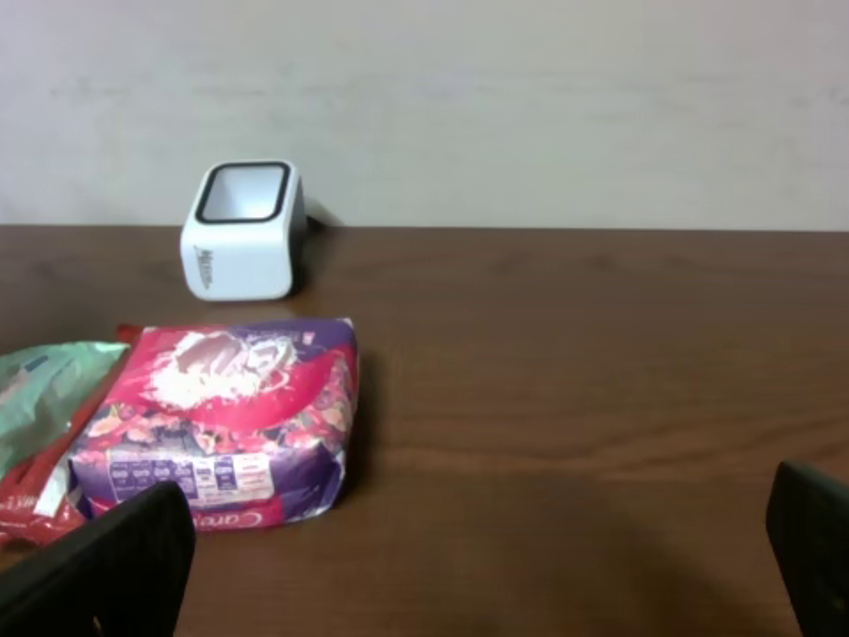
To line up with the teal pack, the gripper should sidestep left.
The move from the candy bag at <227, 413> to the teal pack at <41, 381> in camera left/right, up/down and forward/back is 0.127 meters left, 0.010 meters up and 0.048 meters forward.
